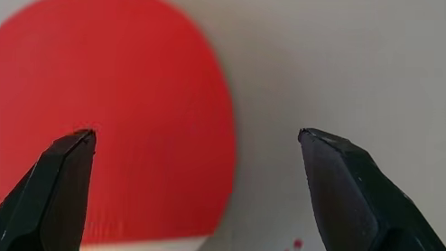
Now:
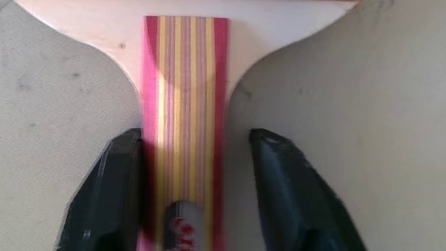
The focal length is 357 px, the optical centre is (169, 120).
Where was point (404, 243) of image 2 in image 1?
out of view
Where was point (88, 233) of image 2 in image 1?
on the gripper
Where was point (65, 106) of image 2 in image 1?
out of view
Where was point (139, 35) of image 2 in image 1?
out of view
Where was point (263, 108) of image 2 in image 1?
out of view
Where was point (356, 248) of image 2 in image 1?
on the gripper
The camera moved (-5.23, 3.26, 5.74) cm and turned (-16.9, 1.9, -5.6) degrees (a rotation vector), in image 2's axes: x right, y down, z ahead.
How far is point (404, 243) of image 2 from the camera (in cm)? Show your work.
Same point in image 1: out of view, so can't triangulate
Depth ≈ 12.1 cm
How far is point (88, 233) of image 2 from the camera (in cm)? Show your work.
Same point in image 1: it moves with the camera, so can't triangulate
Depth ≈ 7.3 cm
